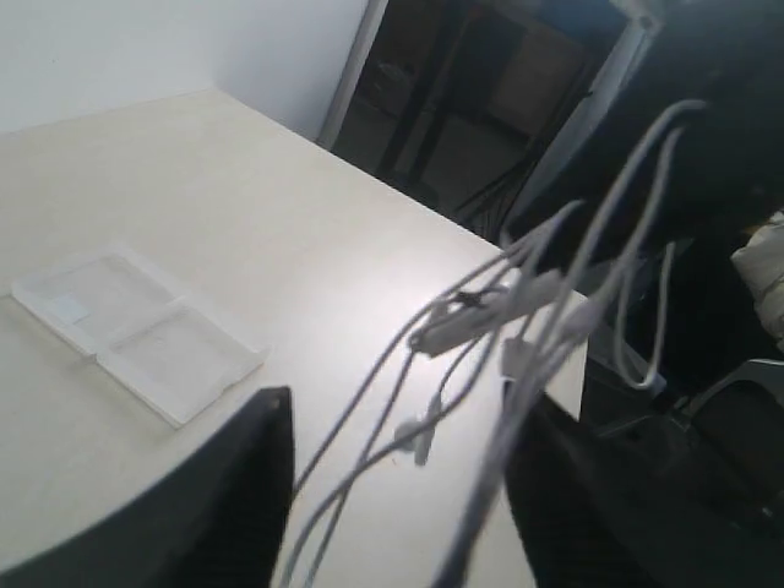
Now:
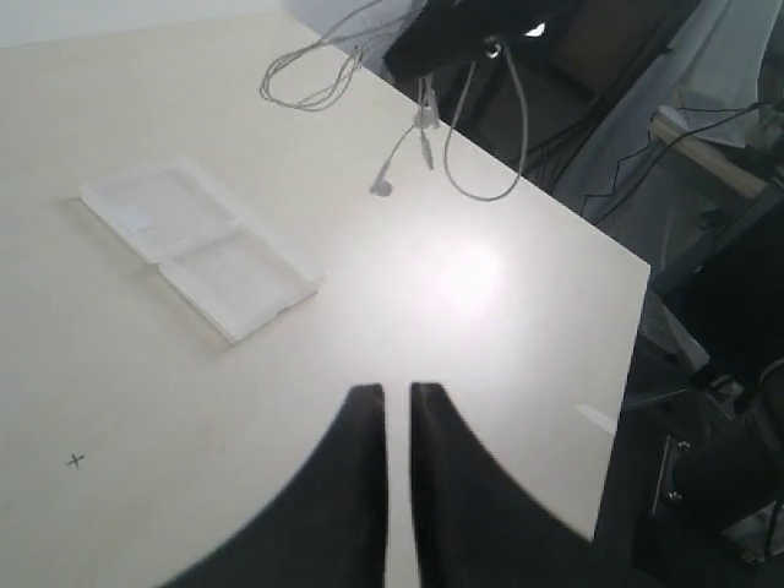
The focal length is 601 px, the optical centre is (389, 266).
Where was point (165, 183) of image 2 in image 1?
[101, 270]
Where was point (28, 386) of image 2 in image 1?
out of view
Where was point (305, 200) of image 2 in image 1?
[247, 272]
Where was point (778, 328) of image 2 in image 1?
[724, 347]
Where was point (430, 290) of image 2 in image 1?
[379, 349]
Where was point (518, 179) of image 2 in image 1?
[457, 229]
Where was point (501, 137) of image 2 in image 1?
[445, 186]
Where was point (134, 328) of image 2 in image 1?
[72, 425]
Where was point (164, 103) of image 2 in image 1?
[97, 190]
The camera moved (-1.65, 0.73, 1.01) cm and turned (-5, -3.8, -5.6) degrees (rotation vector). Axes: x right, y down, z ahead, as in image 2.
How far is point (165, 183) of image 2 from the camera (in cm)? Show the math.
In image 1: (101, 270)
Lens distortion: small
Corrected for the turn = (101, 270) rotated by (5, 3.8, 5.6) degrees = (151, 193)
Disparity in x = 151 - 165 = -14 px
Pixels from centre = 151 - 389 = -238 px
Depth = (focal length * move right - pixels from centre * move ahead) / disparity = (601 * (-1.65) - (-238) * 1.01) / (-14) = (-991.65 - (-240.38)) / (-14) = -751.27 / (-14) = 53.7 cm
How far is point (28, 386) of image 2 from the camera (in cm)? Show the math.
In image 1: out of view, so can't triangulate
Depth by eye ~ 36.5 cm
